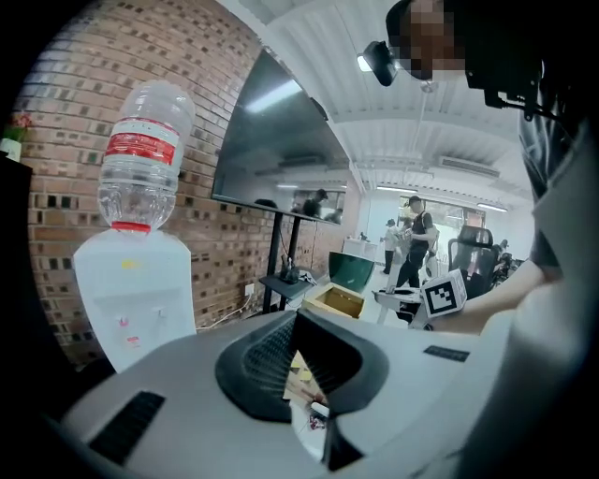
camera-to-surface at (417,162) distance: 2.783 m
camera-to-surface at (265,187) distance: 0.567 m
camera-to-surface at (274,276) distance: 0.877 m
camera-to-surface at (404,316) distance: 0.254 m
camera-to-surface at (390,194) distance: 4.748 m
